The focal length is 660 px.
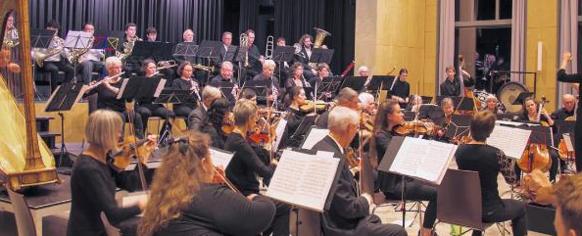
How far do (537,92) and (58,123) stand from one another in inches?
332

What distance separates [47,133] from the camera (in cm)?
763

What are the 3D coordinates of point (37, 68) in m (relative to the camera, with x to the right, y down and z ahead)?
(-3.70, -0.73, 9.67)

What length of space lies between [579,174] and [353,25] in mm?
13326

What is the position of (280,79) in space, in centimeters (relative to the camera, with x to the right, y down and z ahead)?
(-19, -71, 1221)

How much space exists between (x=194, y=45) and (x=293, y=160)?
7.14m

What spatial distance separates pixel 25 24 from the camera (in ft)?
14.3

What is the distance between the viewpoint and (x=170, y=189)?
9.20 ft

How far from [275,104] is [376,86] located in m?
1.79

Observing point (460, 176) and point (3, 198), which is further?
point (3, 198)

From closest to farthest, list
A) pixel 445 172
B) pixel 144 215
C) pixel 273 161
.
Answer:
pixel 144 215 < pixel 445 172 < pixel 273 161

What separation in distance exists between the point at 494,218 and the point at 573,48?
858cm

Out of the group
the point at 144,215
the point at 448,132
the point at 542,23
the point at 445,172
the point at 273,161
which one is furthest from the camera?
the point at 542,23

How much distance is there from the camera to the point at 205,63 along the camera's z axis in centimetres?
1166

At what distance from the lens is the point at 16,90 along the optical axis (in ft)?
18.2

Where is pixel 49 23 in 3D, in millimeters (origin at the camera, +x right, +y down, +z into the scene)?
(-3750, -1460, 10281)

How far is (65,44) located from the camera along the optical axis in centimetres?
958

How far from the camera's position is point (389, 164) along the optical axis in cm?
448

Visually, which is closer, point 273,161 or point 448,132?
point 273,161

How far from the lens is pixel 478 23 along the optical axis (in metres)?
13.3

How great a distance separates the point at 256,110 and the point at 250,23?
454 inches

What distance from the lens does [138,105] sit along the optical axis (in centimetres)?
908
